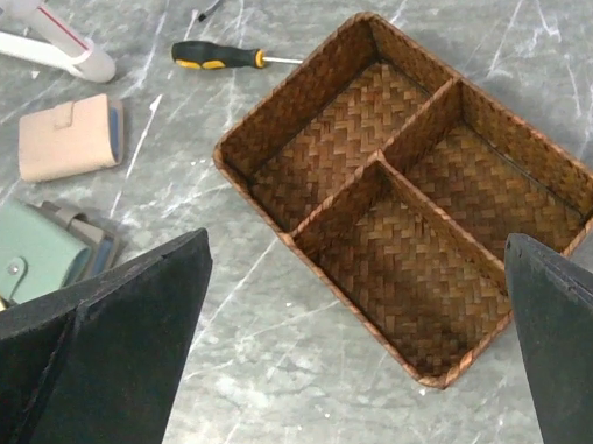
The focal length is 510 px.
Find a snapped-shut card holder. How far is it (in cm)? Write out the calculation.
Position in the image: (71, 135)
Edge pixels: (19, 151), (122, 126)
Apparent span = √((122 − 19)² + (151 − 126)²) = 106 px
Actual span ≈ 11.1 cm
Depth = focal length × actual span ÷ apparent span = 510 × 11.1 ÷ 106 = 53.4 cm
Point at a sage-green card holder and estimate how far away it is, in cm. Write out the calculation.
Position in the image: (33, 256)
Edge pixels: (1, 298), (53, 221)
Apparent span = √((53 − 1)² + (298 − 221)²) = 93 px
Actual span ≈ 8.3 cm
Depth = focal length × actual span ÷ apparent span = 510 × 8.3 ÷ 93 = 45.5 cm
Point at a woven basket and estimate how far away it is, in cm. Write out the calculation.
Position in the image: (394, 159)
Edge pixels: (321, 276), (495, 102)
Apparent span = √((495 − 321)² + (276 − 102)²) = 246 px
Actual span ≈ 20.8 cm
Depth = focal length × actual span ÷ apparent span = 510 × 20.8 ÷ 246 = 43.1 cm
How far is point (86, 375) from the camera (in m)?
0.086
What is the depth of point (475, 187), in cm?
44.9
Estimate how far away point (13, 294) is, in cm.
45.8
